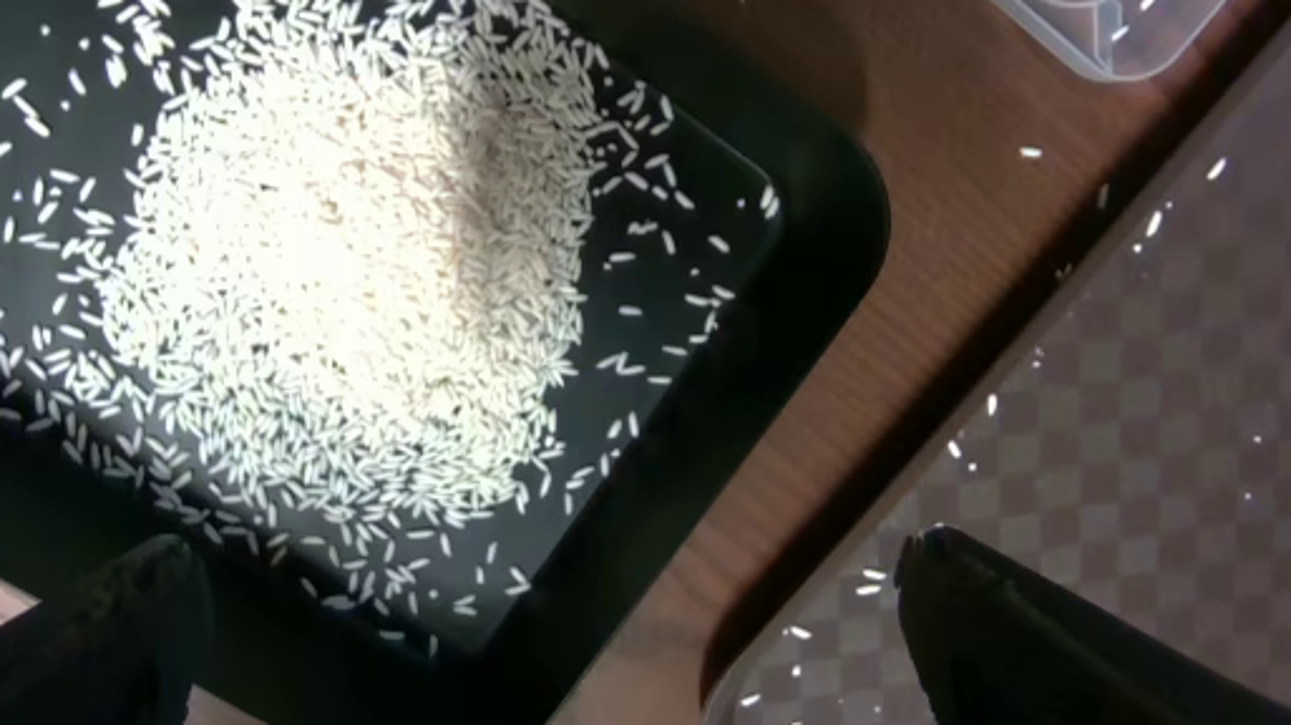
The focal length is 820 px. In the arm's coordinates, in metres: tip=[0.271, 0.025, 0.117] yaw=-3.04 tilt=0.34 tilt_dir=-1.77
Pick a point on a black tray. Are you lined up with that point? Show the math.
Black tray: pixel (819, 212)
Going straight down, the gripper lands at: (495, 354)
Error right in the picture ≈ 0.083 m
Error up in the picture ≈ 0.039 m
Picture right, in the arm's axes = (cos(yaw), sin(yaw)) = (cos(-3.04), sin(-3.04)) = (-0.995, -0.101)
Picture up, in the arm's axes = (-sin(yaw), cos(yaw)) = (0.101, -0.995)
Move = error right × picture right + error up × picture up = 0.083 × (-0.995, -0.101) + 0.039 × (0.101, -0.995) = (-0.079, -0.047) m
Goal = tip + move = (0.271, 0.025) + (-0.079, -0.047) = (0.192, -0.022) m
Length of the move = √((-0.079)² + (-0.047)²) = 0.092 m
Lined up (within 0.02 m)? 0.092 ≥ 0.02, so no
